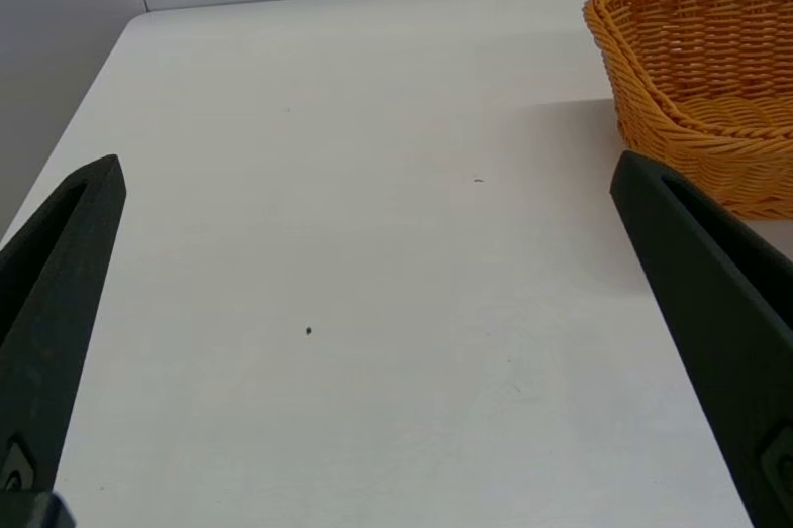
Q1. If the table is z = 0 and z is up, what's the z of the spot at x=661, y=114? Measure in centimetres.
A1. 8.7

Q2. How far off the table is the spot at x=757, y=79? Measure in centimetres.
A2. 2.6

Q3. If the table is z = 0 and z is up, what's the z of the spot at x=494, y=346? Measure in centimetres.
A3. 0.0

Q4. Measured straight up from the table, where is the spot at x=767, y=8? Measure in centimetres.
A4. 7.6

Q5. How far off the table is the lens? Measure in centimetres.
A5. 29.3

